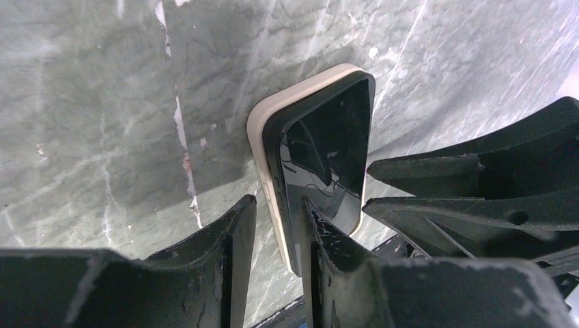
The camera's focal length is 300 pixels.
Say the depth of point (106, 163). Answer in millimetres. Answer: 116 mm.
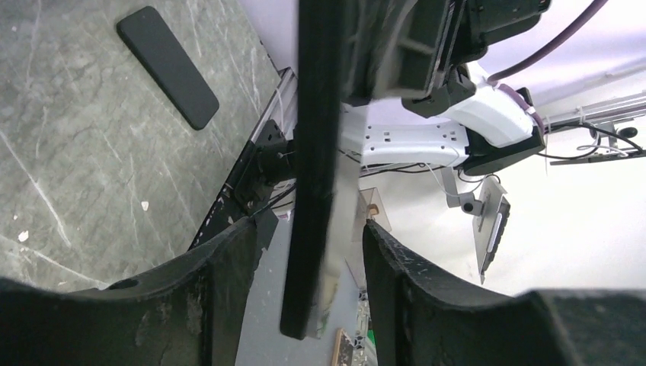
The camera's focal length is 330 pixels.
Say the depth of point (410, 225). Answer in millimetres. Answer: 1002 mm.
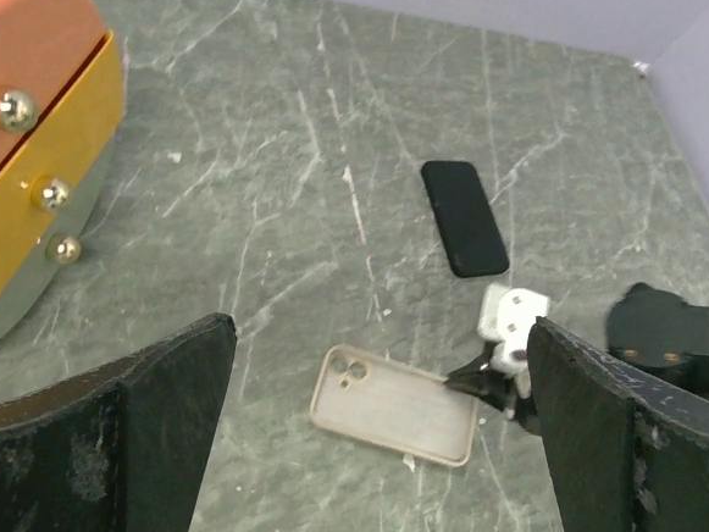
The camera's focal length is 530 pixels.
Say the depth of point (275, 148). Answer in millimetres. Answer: 576 mm.
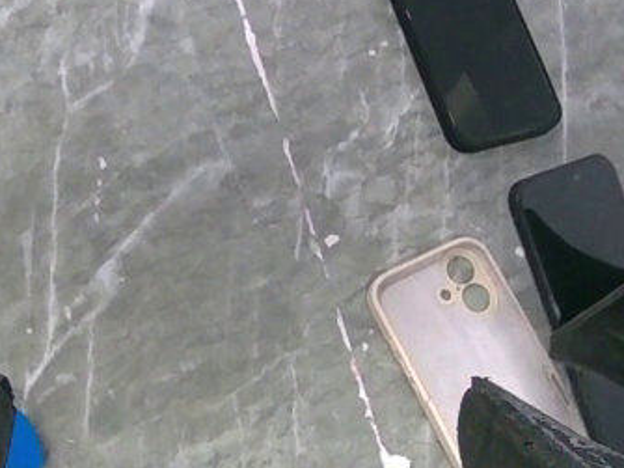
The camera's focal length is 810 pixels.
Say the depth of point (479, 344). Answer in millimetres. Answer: 442 mm.
